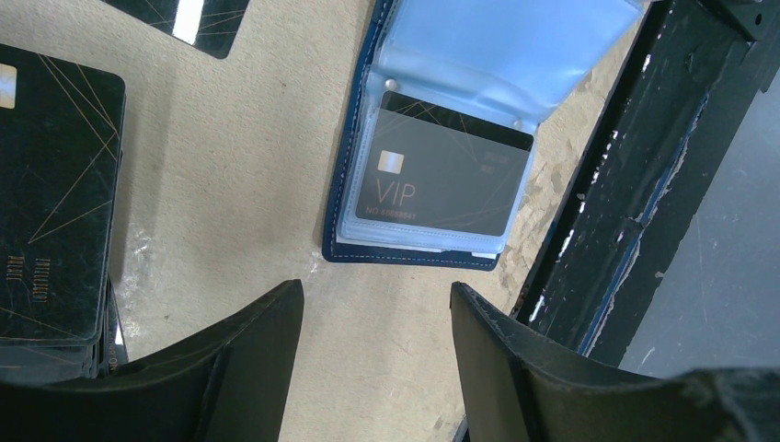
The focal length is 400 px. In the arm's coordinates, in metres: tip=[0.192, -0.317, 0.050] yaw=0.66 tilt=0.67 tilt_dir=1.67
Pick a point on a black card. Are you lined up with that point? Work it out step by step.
Black card: pixel (448, 158)
Spot straight below the gripper: (349, 258)
Error right in the image ≈ 0.047 m
Error up in the image ≈ 0.042 m
Image right, in the arm's axes = (cos(yaw), sin(yaw)) = (cos(0.66), sin(0.66)) = (0.790, 0.613)
Image up, in the arm's axes = (-sin(yaw), cos(yaw)) = (-0.613, 0.790)
Move = error right · image right + error up · image up = 0.047 · (0.790, 0.613) + 0.042 · (-0.613, 0.790) = (0.011, 0.062) m
Target = tip + move = (0.192, -0.317) + (0.011, 0.062) = (0.203, -0.255) m
Length of the move = √(0.011² + 0.062²) = 0.063 m
Lined up (within 0.02 m)? 0.063 ≥ 0.02, so no
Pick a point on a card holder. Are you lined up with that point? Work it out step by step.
Card holder: pixel (488, 60)
Spot straight below the gripper: (349, 258)
Error right in the image ≈ 0.061 m
Error up in the image ≈ 0.085 m
Image right, in the arm's axes = (cos(yaw), sin(yaw)) = (cos(0.66), sin(0.66)) = (0.790, 0.613)
Image up, in the arm's axes = (-sin(yaw), cos(yaw)) = (-0.613, 0.790)
Move = error right · image right + error up · image up = 0.061 · (0.790, 0.613) + 0.085 · (-0.613, 0.790) = (-0.004, 0.105) m
Target = tip + move = (0.192, -0.317) + (-0.004, 0.105) = (0.188, -0.212) m
Length of the move = √((-0.004)² + 0.105²) = 0.105 m
Lined up (within 0.02 m)? 0.105 ≥ 0.02, so no
